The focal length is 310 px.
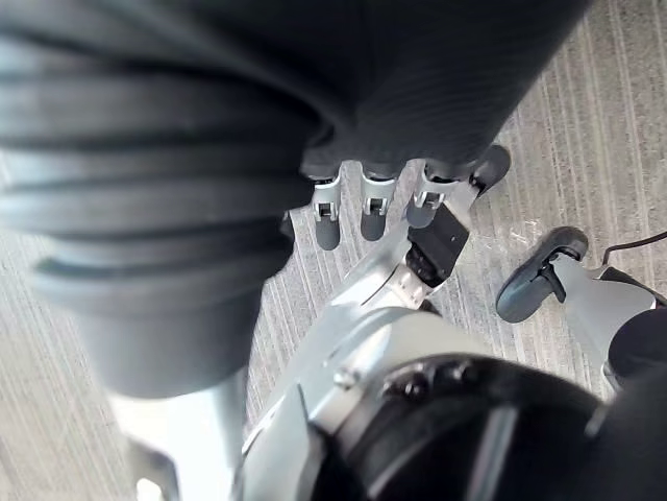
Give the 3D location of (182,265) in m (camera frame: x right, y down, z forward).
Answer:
(-0.023, 0.000, 0.052)

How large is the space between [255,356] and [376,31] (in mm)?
739

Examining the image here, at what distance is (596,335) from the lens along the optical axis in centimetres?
34.4

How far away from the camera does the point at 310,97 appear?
0.229 feet

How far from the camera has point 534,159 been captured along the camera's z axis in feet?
1.664

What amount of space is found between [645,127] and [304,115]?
0.647 meters

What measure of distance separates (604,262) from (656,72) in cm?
29.0

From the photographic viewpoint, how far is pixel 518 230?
0.541 m

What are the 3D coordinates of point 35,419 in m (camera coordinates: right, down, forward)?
(-0.966, 0.522, 1.039)

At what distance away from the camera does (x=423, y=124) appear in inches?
3.38

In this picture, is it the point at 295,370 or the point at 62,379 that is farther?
the point at 62,379

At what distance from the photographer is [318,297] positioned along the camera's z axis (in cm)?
65.4

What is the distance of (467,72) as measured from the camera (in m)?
0.069

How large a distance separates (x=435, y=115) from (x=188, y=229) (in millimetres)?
67

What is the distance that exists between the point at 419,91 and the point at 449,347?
81 mm

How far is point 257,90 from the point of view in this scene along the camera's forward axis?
0.055 meters

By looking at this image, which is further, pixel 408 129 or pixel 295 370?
pixel 295 370

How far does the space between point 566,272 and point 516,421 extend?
487 mm

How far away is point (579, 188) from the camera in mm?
503

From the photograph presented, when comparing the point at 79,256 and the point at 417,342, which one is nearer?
the point at 79,256

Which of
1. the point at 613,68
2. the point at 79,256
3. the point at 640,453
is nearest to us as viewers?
the point at 79,256

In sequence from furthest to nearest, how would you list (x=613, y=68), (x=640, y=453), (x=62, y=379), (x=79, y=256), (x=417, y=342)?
(x=62, y=379) > (x=613, y=68) > (x=417, y=342) > (x=640, y=453) > (x=79, y=256)

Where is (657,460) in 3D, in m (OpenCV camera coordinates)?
(0.073, 0.043, 0.066)
